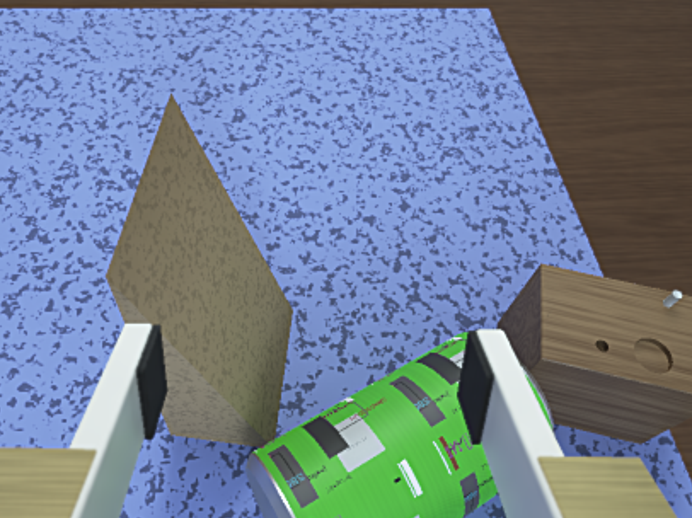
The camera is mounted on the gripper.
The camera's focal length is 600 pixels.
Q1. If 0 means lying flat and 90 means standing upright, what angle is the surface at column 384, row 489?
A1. 18°

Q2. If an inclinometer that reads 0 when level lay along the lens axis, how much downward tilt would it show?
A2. 57°

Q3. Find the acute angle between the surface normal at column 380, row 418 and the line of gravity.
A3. 24°

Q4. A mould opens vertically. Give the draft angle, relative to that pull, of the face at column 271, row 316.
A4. 18°

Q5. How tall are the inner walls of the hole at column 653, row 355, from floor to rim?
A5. 0.3 centimetres

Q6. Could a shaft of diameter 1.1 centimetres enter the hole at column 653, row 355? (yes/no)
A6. yes

